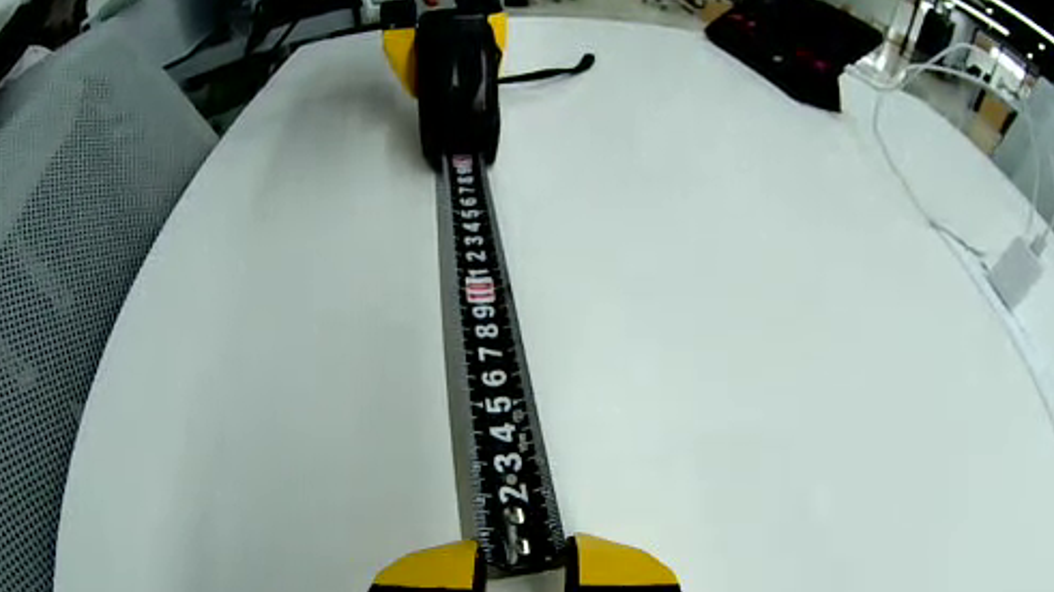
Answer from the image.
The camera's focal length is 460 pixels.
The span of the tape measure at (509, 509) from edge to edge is 0.028 m.
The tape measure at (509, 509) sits 0.121 m from the camera.
